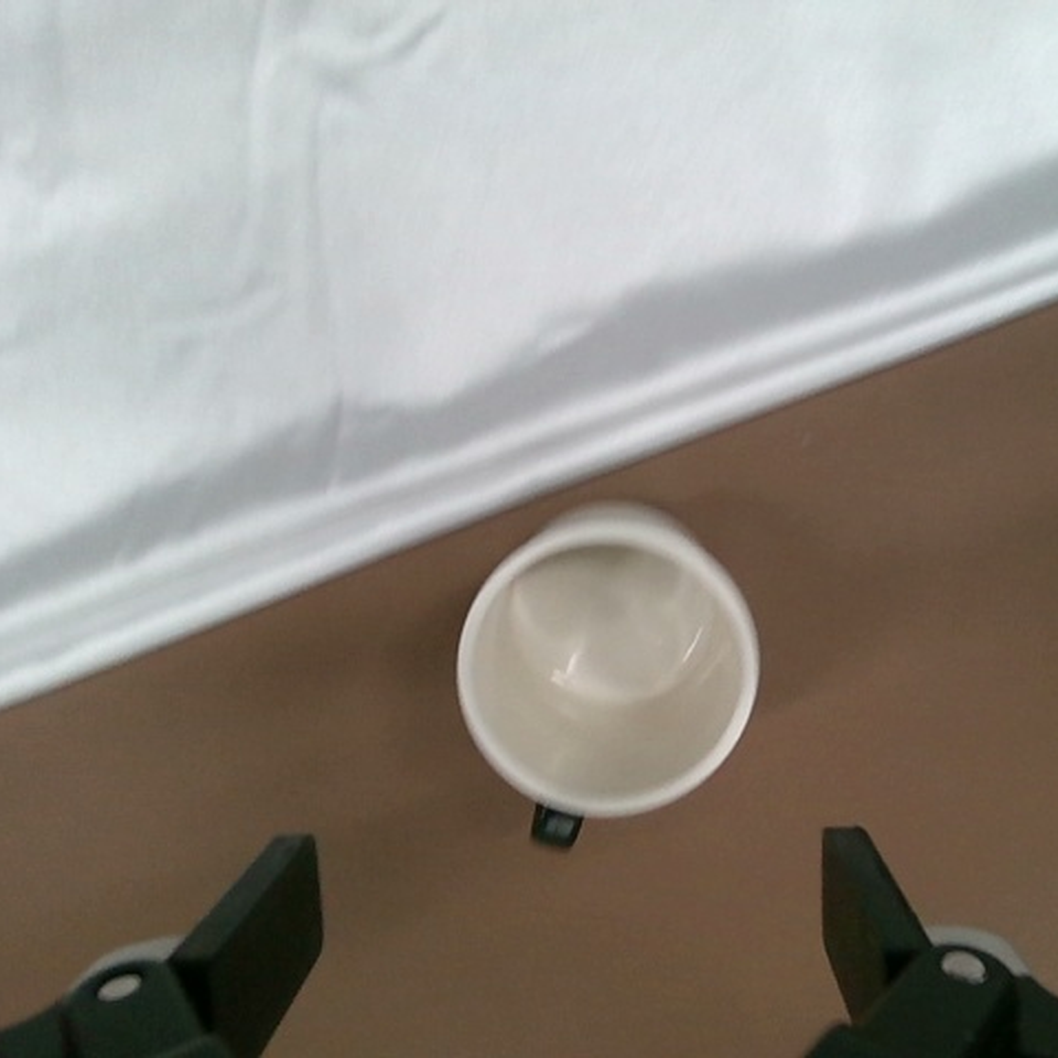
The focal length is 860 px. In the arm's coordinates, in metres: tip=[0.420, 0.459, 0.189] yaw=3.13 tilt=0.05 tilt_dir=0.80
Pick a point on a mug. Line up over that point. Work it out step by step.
Mug: at (609, 660)
Spot straight below the gripper: (615, 616)
Error right in the picture: about -0.003 m
Error up in the picture: about -0.017 m
Picture right, in the arm's axes = (cos(yaw), sin(yaw)) = (cos(3.13), sin(3.13)) = (-1.000, 0.012)
Picture up, in the arm's axes = (-sin(yaw), cos(yaw)) = (-0.012, -1.000)
Move = error right * picture right + error up * picture up = -0.003 * (-1.000, 0.012) + (-0.017) * (-0.012, -1.000) = (0.003, 0.017) m
Goal = tip + move = (0.420, 0.459) + (0.003, 0.017) = (0.423, 0.476) m
Length of the move = sqrt(0.003^2 + 0.017^2) = 0.017 m
Lined up to begin with (within 0.02 m)? 0.017 < 0.02, so yes
